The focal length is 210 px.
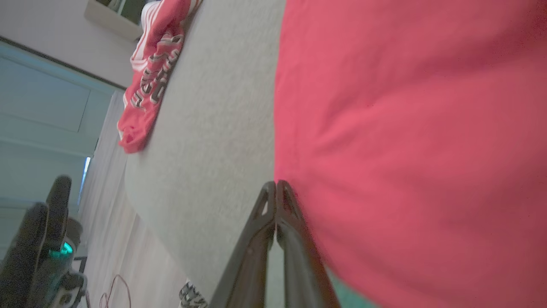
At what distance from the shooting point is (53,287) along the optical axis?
0.182 meters

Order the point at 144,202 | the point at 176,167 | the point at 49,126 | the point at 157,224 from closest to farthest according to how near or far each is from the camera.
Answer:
the point at 176,167 → the point at 157,224 → the point at 144,202 → the point at 49,126

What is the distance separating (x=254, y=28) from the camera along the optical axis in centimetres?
19.3

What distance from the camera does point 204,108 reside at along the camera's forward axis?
230 mm

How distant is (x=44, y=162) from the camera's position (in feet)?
7.062

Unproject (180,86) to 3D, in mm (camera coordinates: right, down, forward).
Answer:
(-128, -117, 289)

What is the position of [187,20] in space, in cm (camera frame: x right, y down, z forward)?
(-13.7, -24.0, 32.8)

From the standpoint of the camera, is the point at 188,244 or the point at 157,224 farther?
the point at 157,224

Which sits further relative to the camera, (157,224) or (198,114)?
(157,224)

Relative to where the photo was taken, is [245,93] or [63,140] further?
[63,140]

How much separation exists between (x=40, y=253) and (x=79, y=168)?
119.94 inches

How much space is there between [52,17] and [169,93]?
212.8cm

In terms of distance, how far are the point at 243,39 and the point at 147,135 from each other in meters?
0.254

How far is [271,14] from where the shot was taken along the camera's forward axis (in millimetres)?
180

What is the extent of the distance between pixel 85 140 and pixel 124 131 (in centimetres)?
276.7

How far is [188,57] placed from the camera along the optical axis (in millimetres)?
290

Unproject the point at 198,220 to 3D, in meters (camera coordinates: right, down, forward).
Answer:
(-0.077, 0.051, 0.215)

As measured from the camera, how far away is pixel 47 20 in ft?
4.661

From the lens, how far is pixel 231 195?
18.0cm

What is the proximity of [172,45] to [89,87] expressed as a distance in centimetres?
276.4

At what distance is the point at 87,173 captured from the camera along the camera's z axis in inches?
102.26

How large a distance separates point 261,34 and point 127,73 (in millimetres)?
2299

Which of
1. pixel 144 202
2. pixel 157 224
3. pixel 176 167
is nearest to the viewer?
pixel 176 167
